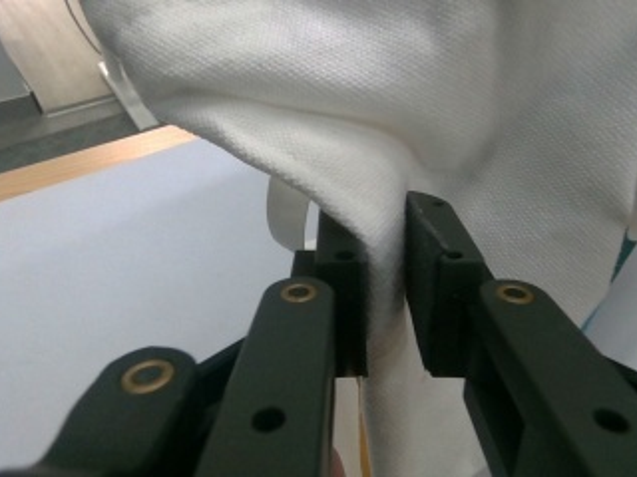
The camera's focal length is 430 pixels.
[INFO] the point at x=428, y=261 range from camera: 8.5 cm
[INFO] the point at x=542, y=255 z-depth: 13.2 cm
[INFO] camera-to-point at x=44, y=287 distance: 30.4 cm
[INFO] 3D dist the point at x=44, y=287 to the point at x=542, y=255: 30.8 cm
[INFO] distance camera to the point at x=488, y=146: 12.8 cm
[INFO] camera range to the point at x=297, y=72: 9.2 cm
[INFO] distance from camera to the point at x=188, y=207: 36.0 cm
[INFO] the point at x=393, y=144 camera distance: 11.0 cm
